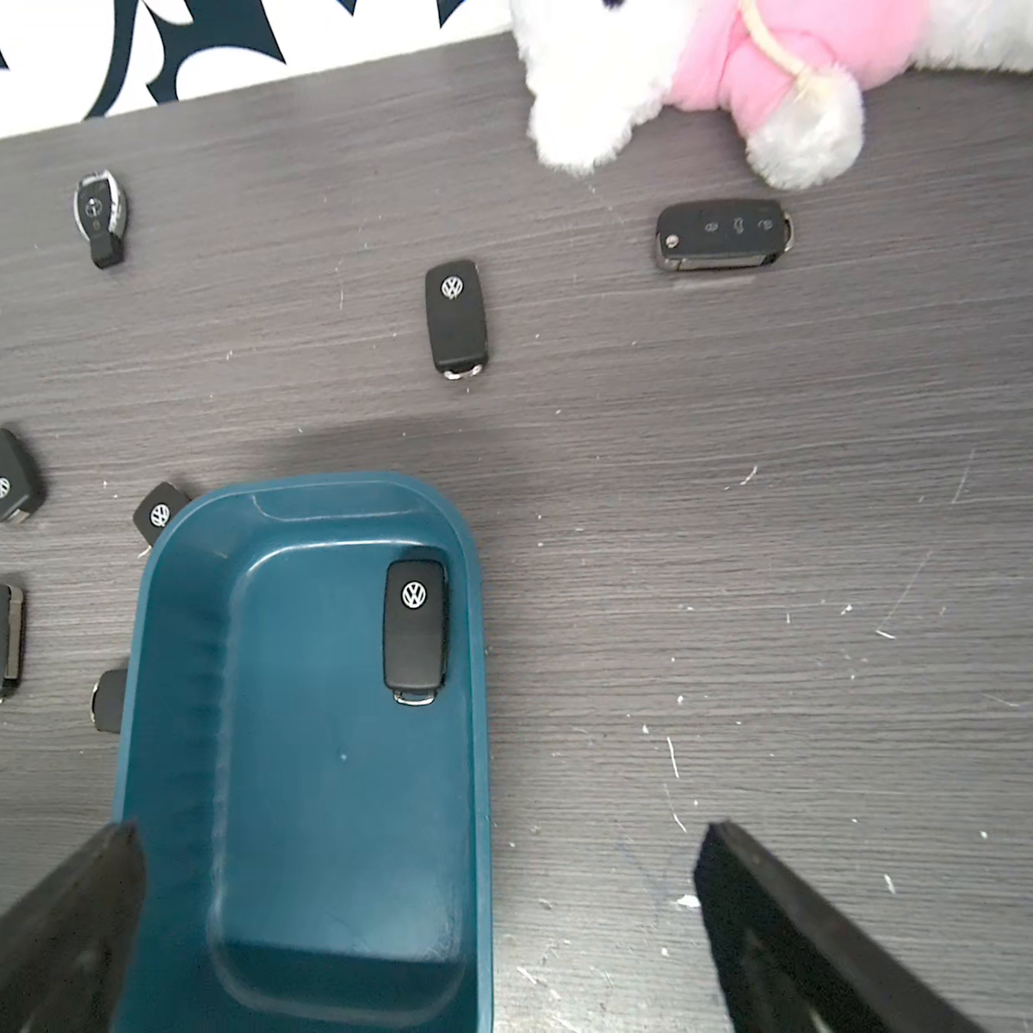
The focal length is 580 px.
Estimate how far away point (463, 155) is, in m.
0.391
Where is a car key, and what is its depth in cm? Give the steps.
Pixel: (712, 234)
Edges: (721, 199), (725, 267)
Size in pixels = √((725 - 721)² + (267 - 199)²) = 68 px
True size ≈ 3.7 cm
Distance from the camera = focal length × true size / size in pixels = 580 × 3.7 / 68 = 31.6 cm
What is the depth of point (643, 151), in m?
0.358
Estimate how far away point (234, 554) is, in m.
0.320
